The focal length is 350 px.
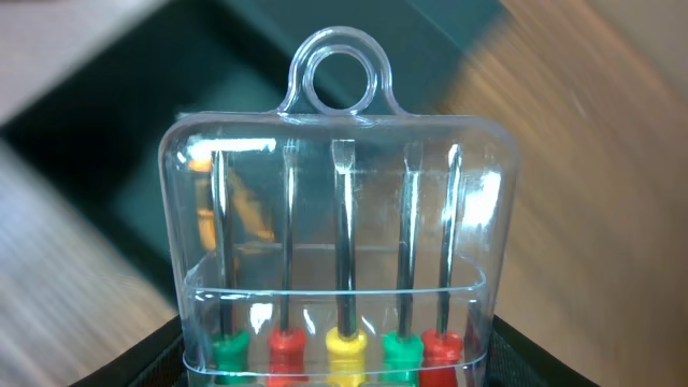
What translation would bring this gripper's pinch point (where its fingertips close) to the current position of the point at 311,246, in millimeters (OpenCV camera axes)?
(-5, -24, -28)

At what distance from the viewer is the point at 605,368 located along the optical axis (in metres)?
0.331

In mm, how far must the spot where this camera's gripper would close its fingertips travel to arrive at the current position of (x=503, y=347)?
41

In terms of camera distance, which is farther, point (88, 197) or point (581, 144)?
point (581, 144)

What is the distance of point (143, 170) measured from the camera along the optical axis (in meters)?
0.300

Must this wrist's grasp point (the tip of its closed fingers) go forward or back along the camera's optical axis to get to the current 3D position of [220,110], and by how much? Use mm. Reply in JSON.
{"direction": "forward", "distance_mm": 222}

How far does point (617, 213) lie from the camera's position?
1.176 ft

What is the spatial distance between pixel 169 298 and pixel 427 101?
278mm

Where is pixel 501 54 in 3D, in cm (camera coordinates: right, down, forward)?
(17.1, -14.7, 36.9)

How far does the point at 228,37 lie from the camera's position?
30.5 cm

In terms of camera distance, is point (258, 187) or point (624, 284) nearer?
point (258, 187)

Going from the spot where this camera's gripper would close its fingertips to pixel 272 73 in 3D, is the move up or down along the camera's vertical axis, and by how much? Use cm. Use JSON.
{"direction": "up", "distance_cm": 13.7}

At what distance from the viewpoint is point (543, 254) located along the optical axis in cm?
34.0

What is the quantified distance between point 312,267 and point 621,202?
16.52 inches

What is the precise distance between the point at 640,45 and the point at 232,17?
1.440 ft

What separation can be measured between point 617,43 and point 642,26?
0.024 m

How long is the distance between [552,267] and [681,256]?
0.149m

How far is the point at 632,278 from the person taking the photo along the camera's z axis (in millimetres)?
349

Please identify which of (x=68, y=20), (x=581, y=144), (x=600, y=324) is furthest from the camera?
(x=581, y=144)

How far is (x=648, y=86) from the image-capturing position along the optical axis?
0.388m

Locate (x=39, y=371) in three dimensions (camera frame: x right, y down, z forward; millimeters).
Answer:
(-234, 139, 269)

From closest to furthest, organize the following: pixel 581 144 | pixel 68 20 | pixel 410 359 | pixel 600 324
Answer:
pixel 410 359, pixel 68 20, pixel 600 324, pixel 581 144

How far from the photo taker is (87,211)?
0.288 m

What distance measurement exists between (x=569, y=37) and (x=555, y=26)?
2.0 cm

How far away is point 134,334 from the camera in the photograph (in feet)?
0.922

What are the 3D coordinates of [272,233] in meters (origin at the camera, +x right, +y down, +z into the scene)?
(-0.013, 0.008, 0.065)
